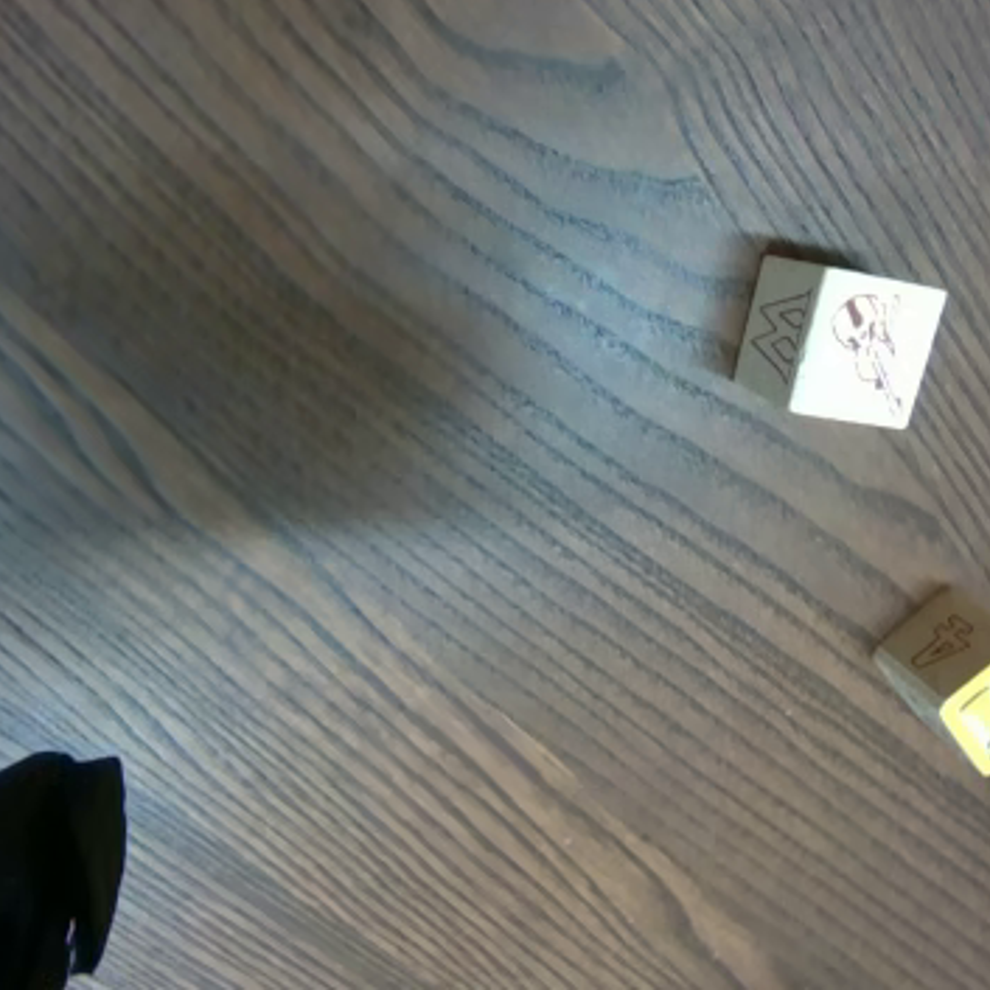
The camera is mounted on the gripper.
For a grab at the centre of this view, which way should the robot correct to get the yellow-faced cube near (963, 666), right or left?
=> Right.
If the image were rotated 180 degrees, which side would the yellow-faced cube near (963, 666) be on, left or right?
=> Left.
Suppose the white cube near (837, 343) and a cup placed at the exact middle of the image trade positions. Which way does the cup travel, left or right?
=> Right.
